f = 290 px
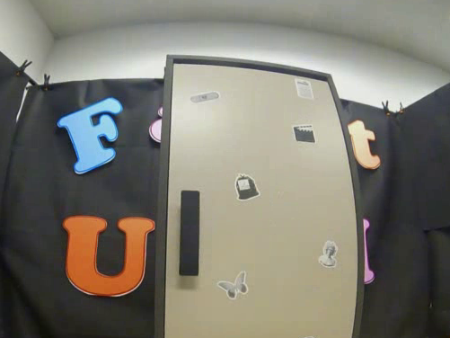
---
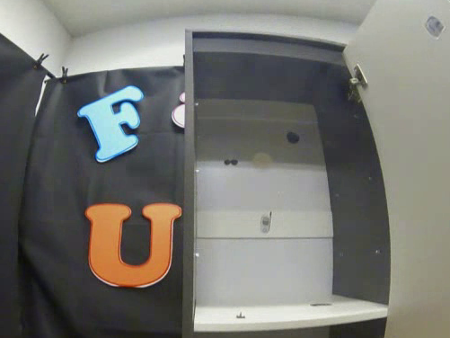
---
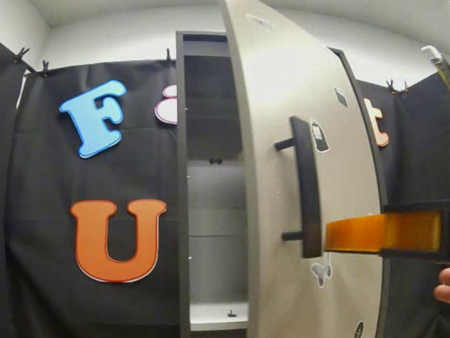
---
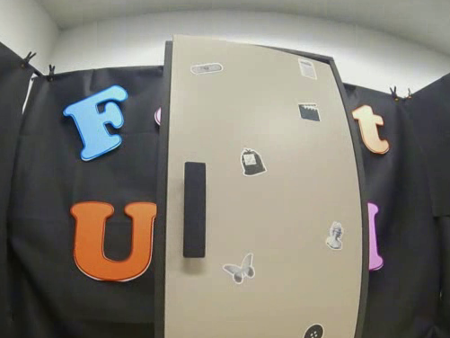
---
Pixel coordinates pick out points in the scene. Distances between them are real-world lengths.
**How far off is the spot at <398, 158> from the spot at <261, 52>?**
37 in

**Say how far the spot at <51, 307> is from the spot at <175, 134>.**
30 in

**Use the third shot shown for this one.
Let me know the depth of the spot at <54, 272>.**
28 in

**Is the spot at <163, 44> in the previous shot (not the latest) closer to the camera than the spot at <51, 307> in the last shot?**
No

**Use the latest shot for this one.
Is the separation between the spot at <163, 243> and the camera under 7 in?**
No

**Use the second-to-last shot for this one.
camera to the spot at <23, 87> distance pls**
37 in

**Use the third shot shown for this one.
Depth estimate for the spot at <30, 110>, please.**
35 in

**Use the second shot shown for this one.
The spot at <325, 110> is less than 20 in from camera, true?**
No

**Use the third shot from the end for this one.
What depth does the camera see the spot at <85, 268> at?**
29 in

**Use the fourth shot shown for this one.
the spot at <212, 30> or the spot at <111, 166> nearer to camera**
The spot at <111, 166>

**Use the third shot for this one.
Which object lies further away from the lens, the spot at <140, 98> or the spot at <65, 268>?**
The spot at <140, 98>

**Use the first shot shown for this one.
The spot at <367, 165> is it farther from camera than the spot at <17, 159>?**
Yes

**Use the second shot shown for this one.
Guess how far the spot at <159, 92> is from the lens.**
43 in

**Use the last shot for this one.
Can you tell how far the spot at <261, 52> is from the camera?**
21 in

